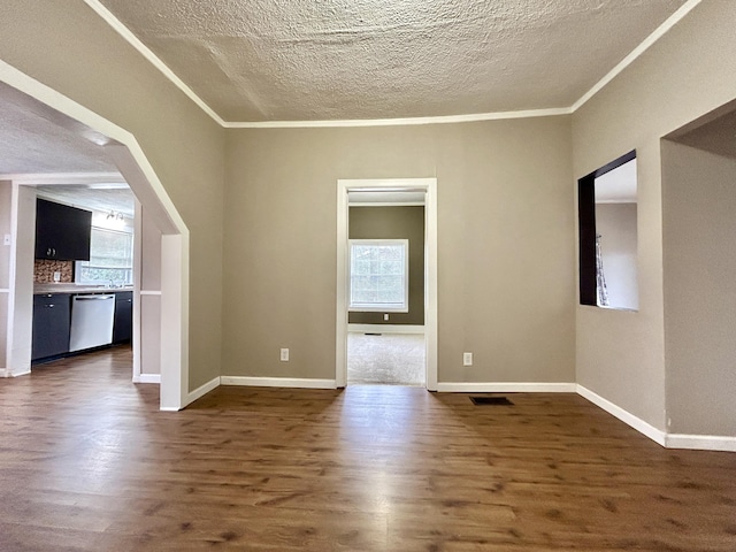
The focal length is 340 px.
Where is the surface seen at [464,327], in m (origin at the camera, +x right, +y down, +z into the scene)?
(0.90, 0.48, 3.20)

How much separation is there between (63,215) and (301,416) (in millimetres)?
5161

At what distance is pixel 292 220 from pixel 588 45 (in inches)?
104

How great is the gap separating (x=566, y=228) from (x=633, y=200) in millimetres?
4102

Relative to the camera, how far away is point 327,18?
1996 millimetres

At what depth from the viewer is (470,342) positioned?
10.5 feet

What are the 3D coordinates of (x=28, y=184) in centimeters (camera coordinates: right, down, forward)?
(-406, -109, 408)

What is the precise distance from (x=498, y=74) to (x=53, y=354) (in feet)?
20.1

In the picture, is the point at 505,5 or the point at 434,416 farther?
the point at 434,416

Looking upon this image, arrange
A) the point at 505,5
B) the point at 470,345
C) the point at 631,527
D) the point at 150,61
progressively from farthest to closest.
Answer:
the point at 470,345, the point at 150,61, the point at 505,5, the point at 631,527

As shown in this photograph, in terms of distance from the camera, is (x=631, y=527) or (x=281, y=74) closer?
(x=631, y=527)

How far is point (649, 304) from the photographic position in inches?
87.7

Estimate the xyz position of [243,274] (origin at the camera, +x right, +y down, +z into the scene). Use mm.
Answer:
(-1232, -17, 3369)

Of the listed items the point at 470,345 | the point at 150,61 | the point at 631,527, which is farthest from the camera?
the point at 470,345

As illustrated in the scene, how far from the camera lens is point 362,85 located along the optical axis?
2.69 m

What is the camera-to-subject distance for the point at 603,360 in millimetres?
2744

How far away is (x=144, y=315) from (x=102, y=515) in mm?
2578

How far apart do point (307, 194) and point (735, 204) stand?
3.11 metres

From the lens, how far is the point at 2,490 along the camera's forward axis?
1.66 m

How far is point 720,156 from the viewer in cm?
207

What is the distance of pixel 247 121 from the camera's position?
10.9 feet

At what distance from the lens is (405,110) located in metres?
3.09

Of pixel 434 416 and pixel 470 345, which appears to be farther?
pixel 470 345
